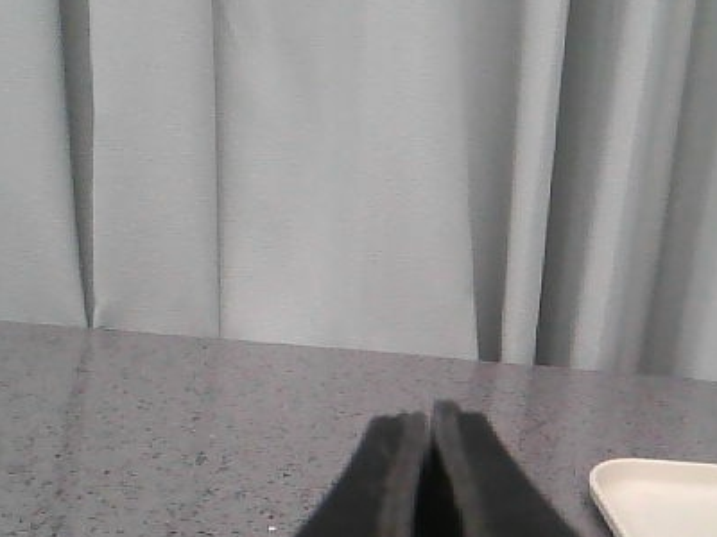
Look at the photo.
Which one is farther, camera-wise: point (266, 8) or point (129, 525)? Answer in a sentence. I think point (266, 8).
Report the depth value at point (131, 217). Give it in cm. Answer in a sentence. The camera is 61.6 cm from point (131, 217).
Any idea how far point (667, 530) is from point (165, 179) (cm)? Tell me briefly. Straight line: 39.1 cm.
Report the depth value at point (165, 179). Give it in cm. Answer in a sentence. Its depth is about 61.0 cm.
What's the camera depth reading for point (667, 530) (cm)? Tell me briefly. 39.2 cm from the camera.
Does point (336, 448) fall at a range of less than 90 cm from the camera? yes
